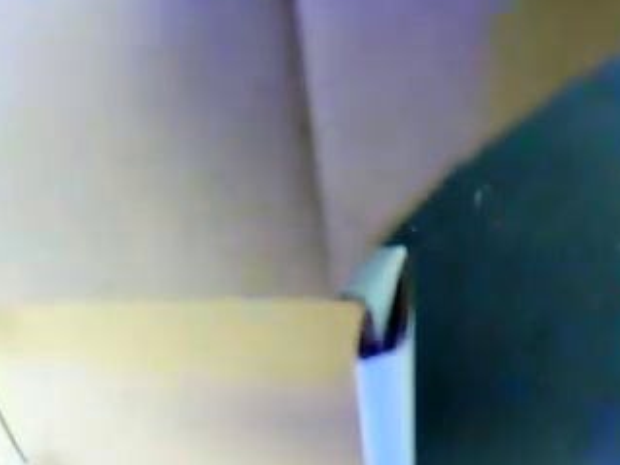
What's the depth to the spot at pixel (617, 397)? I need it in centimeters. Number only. 9.2
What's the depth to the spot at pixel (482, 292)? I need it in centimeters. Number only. 10.8
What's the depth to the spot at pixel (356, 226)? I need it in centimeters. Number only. 10.7
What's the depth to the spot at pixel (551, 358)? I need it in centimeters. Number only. 10.0
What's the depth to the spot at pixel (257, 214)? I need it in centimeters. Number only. 11.3
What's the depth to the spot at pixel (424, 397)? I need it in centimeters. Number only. 11.2
